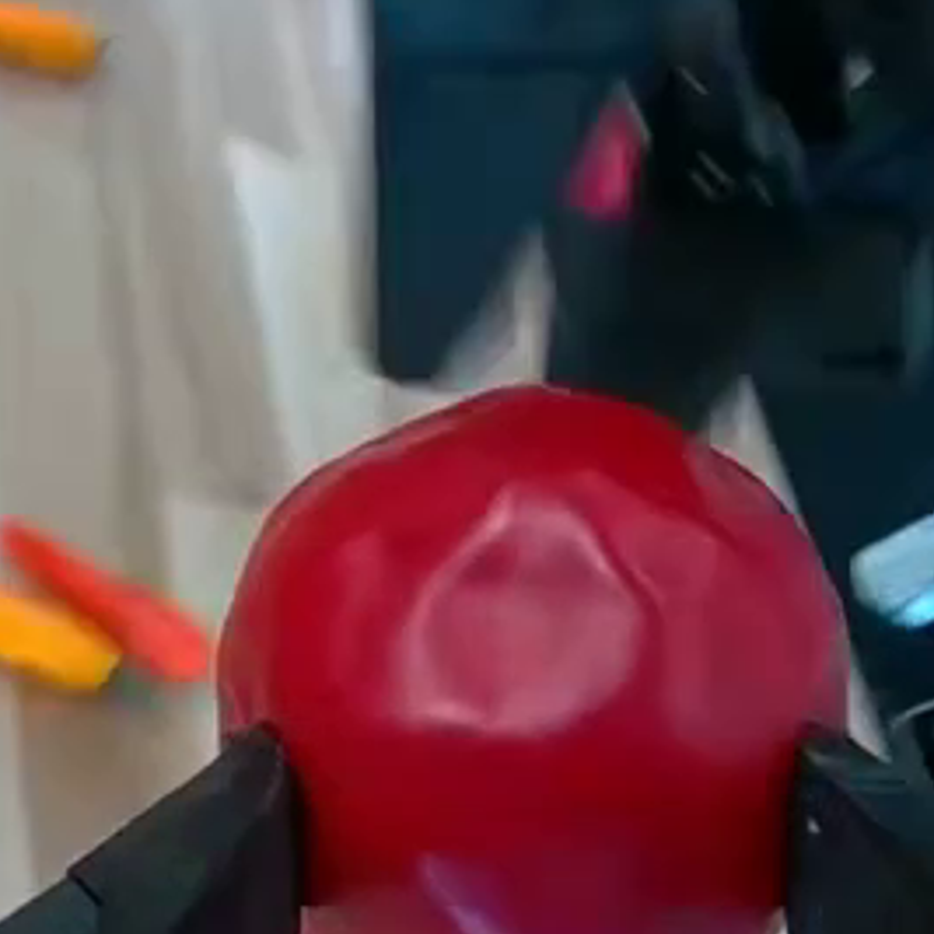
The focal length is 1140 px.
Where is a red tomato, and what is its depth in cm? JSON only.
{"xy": [536, 659], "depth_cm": 9.4}
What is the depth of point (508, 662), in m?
0.094
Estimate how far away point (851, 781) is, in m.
0.091
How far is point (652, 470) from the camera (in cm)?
10.1
